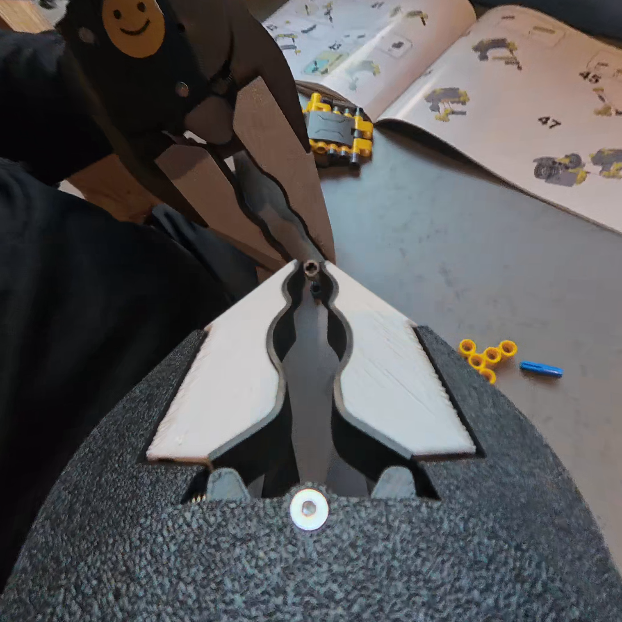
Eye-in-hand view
closest to lens, the point at (x=429, y=405) or the point at (x=330, y=247)	the point at (x=429, y=405)
depth of the point at (x=292, y=354)	19 centimeters
distance from the point at (x=429, y=405) to the point at (x=292, y=354)	12 centimeters
more remote of the point at (x=223, y=182) and the point at (x=250, y=338)	the point at (x=223, y=182)
dist the point at (x=403, y=283) to the point at (x=330, y=247)	5 centimeters
camera range to the point at (x=403, y=283)	19 centimeters
the point at (x=75, y=72) distance from viewpoint	14 centimeters
